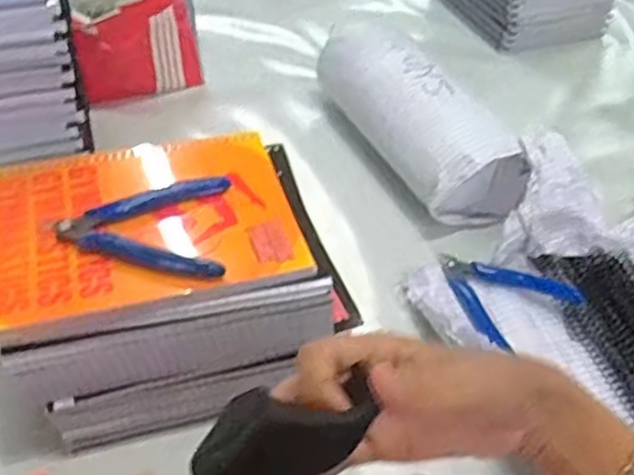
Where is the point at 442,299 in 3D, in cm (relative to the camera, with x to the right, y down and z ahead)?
(10.3, 5.1, 58.4)

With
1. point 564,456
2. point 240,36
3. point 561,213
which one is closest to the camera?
point 564,456

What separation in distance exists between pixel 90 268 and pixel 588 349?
375 millimetres

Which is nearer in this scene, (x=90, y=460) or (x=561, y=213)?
(x=90, y=460)

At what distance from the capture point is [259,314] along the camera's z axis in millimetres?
448

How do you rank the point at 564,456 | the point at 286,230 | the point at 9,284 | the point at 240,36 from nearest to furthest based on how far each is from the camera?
the point at 564,456, the point at 9,284, the point at 286,230, the point at 240,36

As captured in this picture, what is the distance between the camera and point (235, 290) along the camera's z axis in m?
0.436

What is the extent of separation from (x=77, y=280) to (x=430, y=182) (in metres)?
0.313

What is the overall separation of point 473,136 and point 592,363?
212 mm

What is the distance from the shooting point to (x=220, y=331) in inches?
17.67

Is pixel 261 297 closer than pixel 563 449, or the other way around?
pixel 563 449

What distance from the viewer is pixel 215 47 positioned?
2.769 feet

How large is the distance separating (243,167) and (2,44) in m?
0.180

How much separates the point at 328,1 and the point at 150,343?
0.746 meters

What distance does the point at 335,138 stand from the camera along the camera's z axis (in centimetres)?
74.3

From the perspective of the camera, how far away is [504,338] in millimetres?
557

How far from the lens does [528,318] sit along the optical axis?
56.8cm

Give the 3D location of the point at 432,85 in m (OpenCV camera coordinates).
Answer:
(0.108, -0.142, 0.663)

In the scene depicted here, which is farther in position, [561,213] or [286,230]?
[561,213]

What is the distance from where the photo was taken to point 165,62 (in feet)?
2.485

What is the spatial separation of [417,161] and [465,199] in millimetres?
55

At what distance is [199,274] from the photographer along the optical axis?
43.2 centimetres

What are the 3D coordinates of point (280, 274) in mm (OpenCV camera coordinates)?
(-23, 23, 439)
